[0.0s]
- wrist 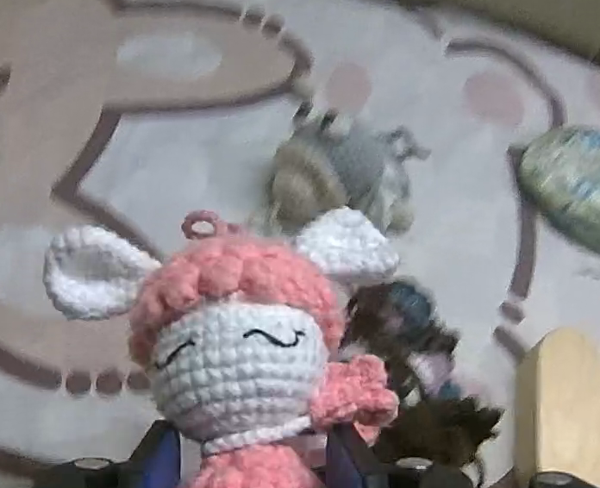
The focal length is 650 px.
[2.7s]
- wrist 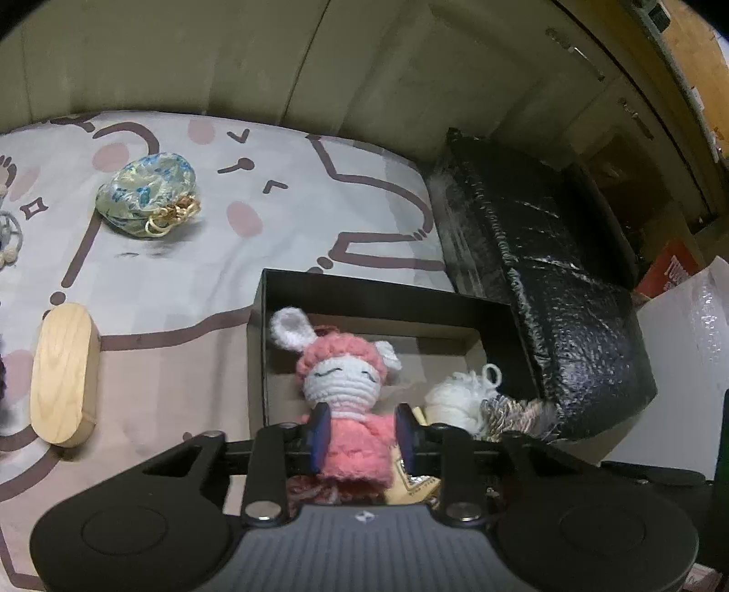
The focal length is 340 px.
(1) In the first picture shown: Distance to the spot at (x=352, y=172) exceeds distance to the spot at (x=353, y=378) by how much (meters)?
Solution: 0.165 meters
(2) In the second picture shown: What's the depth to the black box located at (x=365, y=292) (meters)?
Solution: 0.223 meters
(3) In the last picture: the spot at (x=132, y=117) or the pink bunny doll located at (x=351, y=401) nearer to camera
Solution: the pink bunny doll located at (x=351, y=401)
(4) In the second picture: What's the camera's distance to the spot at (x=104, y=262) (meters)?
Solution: 0.203 meters
